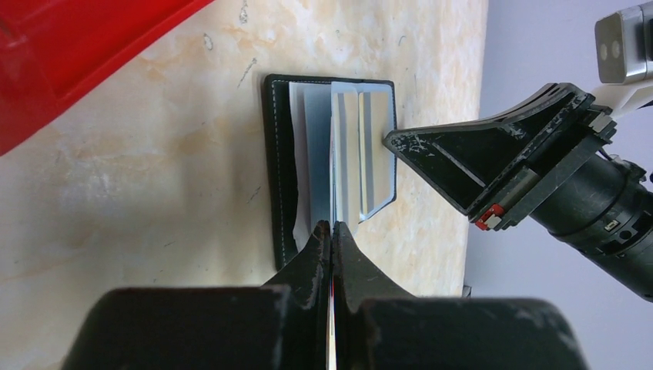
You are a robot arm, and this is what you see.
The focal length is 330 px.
**At what distance from the camera does pixel column 202, row 208 appear? Report lengths in inches. No need to be exact. Leave out the unit.**
5

**Depth reading at pixel column 182, row 116? Report lengths in inches. No need to be exact. Leave out the unit.**
5

**Farther one, pixel column 45, row 335 or pixel column 233, row 180?**
pixel column 233, row 180

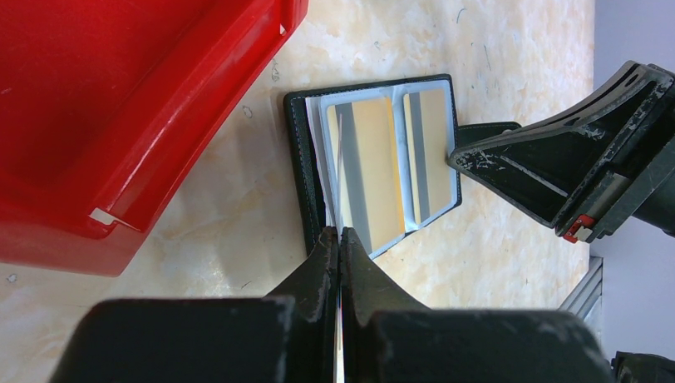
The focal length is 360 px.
**At what distance from the camera does pixel column 221, row 118 appear? Report lengths in inches. No need to be exact. Leave out the unit.**
5

**Depth reading at pixel column 580, row 108? Report lengths in inches. No need to be exact. Leave out the unit.**
9

**Farther one, pixel column 315, row 11 or pixel column 292, row 10?**
pixel column 315, row 11

